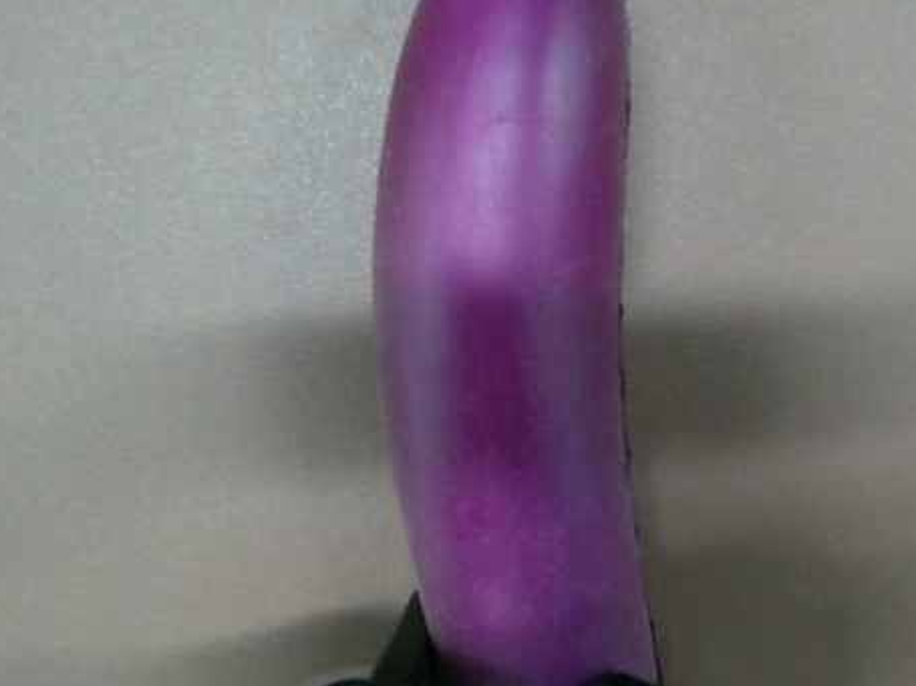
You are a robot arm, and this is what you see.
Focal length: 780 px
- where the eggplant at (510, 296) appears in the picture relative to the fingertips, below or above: above
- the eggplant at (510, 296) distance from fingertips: 3.7 inches
